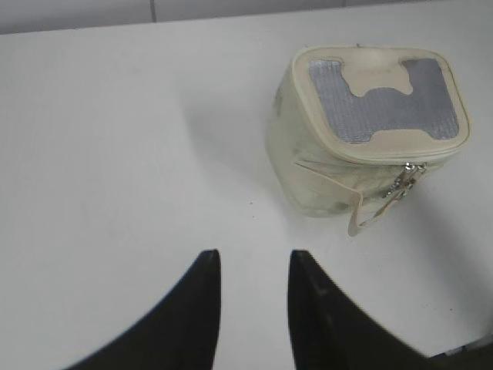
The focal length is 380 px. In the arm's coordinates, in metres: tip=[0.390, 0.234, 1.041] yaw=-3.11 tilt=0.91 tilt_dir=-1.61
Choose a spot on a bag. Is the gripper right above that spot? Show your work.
Bag: at (308, 170)
Going straight down, the gripper lands at: (221, 364)
Offset right in the picture ≈ 0.082 m
Offset up in the picture ≈ 0.180 m
Picture right, in the arm's axes = (cos(yaw), sin(yaw)) = (cos(-3.11), sin(-3.11)) = (-1.000, -0.032)
Picture up, in the arm's axes = (-sin(yaw), cos(yaw)) = (0.032, -1.000)
Move = offset right · picture right + offset up · picture up = 0.082 · (-1.000, -0.032) + 0.180 · (0.032, -1.000) = (-0.076, -0.183) m
Goal = tip + move = (0.390, 0.234) + (-0.076, -0.183) = (0.314, 0.051) m
Length of the move = √((-0.076)² + (-0.183)²) = 0.198 m
Lined up (within 0.02 m)? 0.198 ≥ 0.02, so no
